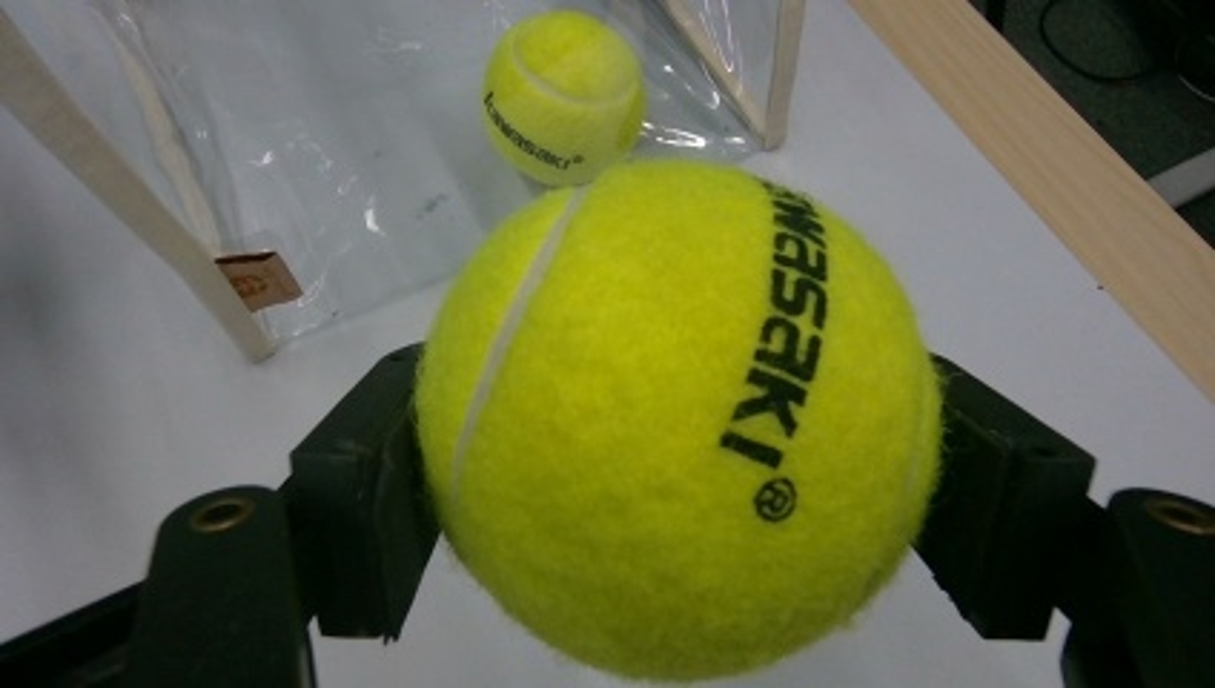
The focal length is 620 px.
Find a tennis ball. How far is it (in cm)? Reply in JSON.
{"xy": [680, 394], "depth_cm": 6.0}
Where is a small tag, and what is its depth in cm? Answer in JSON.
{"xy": [259, 276], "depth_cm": 19.8}
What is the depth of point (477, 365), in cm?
6.6
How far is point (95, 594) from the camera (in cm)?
20.2
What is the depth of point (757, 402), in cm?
6.0
